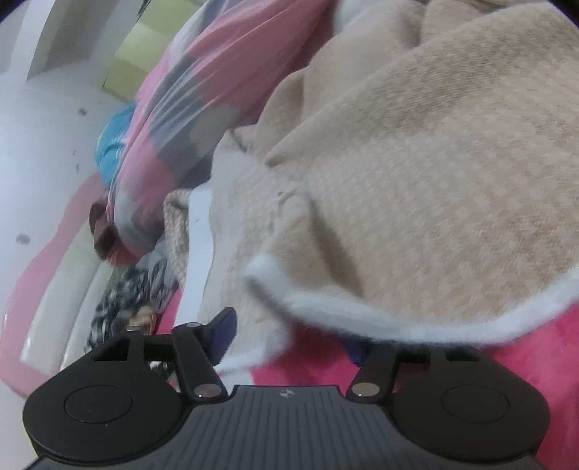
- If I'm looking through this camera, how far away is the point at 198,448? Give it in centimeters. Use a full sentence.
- In camera coordinates, the point at 198,448 has a depth of 3.6 centimeters.
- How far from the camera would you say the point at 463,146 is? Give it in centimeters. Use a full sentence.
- The range from the camera to the point at 463,146 is 12.3 centimeters.
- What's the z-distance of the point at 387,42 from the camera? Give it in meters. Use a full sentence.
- The z-distance from the camera to the point at 387,42 is 0.184 meters.
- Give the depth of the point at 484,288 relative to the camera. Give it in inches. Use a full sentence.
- Looking through the camera, the point at 484,288 is about 3.4 inches away.
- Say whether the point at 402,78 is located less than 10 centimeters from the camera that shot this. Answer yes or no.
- No.
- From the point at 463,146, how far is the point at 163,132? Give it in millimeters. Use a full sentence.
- distance from the point at 463,146 to the point at 163,132 is roughly 487 millimeters
